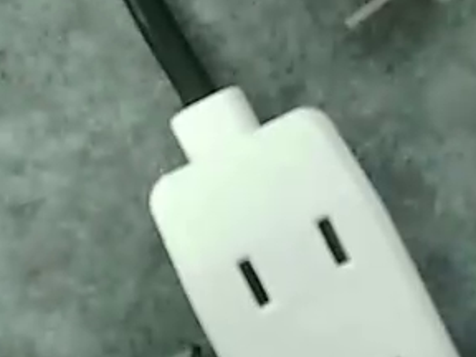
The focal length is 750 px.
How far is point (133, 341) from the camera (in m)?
0.098
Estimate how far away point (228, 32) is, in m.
0.093
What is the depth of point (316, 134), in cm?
8.1
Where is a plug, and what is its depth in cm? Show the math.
Position in the image: (295, 266)
Edge pixels: (205, 329), (396, 230)
Apparent span = √((396 − 205)² + (329 − 230)²) = 215 px
Real span ≈ 2.4 cm
Depth = focal length × real span ÷ apparent span = 750 × 2.4 ÷ 215 = 8.4 cm
